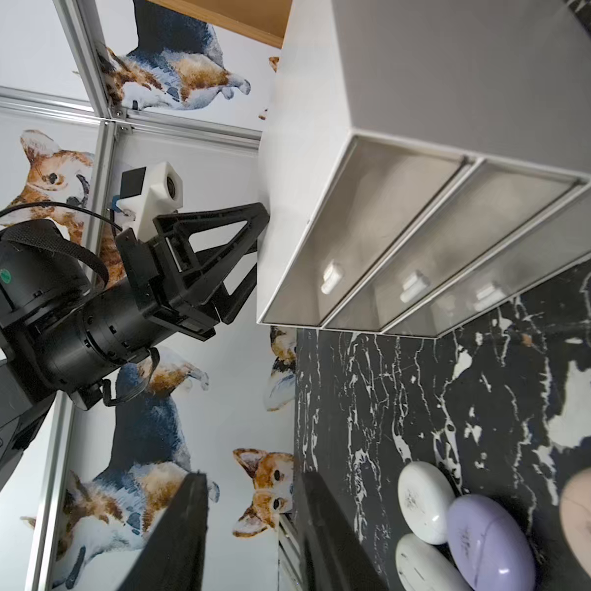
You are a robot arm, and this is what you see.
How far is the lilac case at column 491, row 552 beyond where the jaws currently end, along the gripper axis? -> 0.042 m ahead.
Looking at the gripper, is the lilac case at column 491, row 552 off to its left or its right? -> Right.
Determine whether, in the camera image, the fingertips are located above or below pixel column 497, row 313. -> The fingertips appear below pixel column 497, row 313 in the camera image.
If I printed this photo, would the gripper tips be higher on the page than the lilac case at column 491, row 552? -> Yes.
